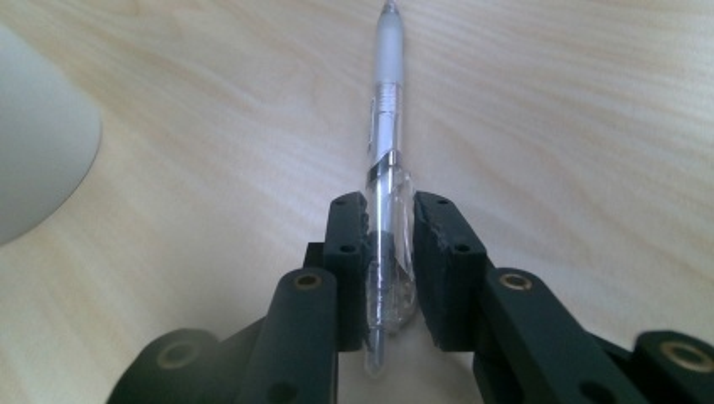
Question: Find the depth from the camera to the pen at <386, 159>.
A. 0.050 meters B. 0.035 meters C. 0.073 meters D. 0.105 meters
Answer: D

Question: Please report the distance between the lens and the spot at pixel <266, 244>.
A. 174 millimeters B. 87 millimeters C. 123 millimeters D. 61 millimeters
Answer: C

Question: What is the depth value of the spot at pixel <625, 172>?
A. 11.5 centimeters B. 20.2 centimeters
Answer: A

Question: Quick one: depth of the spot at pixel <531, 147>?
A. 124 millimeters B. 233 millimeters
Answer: A

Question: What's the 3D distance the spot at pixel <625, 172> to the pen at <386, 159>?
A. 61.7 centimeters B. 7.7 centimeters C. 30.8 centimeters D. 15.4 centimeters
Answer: B

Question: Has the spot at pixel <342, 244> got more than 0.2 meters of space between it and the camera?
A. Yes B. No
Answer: B

